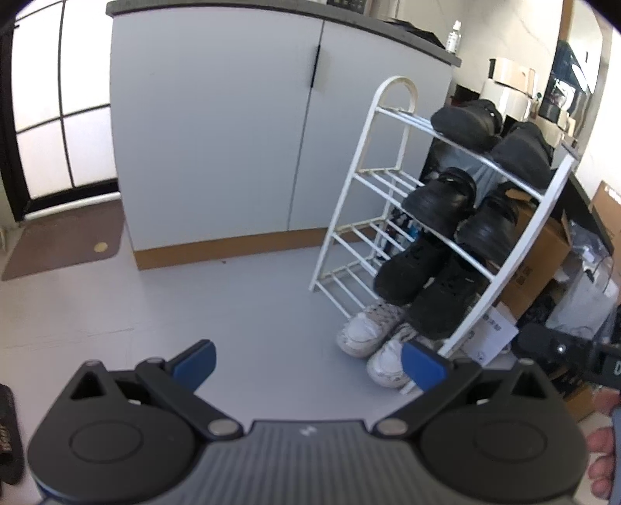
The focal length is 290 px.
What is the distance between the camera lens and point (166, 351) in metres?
0.613

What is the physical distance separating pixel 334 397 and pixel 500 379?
58.5 cm

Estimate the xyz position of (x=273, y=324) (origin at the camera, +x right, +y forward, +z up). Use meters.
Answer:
(-0.089, 0.737, -0.130)

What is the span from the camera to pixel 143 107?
19.00 inches

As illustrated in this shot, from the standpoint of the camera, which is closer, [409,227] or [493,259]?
[493,259]

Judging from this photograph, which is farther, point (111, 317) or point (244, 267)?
point (244, 267)

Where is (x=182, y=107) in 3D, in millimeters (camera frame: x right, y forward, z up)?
(-286, 525, 381)

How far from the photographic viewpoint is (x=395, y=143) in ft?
2.662

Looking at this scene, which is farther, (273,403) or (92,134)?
(92,134)

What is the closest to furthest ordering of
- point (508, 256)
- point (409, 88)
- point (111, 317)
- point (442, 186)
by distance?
point (508, 256) → point (442, 186) → point (409, 88) → point (111, 317)

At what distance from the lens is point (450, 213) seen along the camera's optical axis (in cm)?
45.3

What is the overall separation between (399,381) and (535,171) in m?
0.491

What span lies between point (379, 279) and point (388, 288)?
0.030 metres

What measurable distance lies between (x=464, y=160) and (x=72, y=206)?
165.1 centimetres

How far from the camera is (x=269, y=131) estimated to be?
2.146 ft

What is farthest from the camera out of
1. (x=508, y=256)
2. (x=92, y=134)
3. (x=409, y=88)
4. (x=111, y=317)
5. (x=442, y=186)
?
(x=92, y=134)

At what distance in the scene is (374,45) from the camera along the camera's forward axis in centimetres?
56.2

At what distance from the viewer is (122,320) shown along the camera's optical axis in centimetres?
64.3

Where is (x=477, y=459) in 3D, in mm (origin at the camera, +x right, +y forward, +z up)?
(37, 44, -40)

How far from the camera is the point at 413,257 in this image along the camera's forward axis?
579 millimetres

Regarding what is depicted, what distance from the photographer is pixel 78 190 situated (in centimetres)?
92.1

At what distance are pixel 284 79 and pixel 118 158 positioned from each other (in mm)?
443
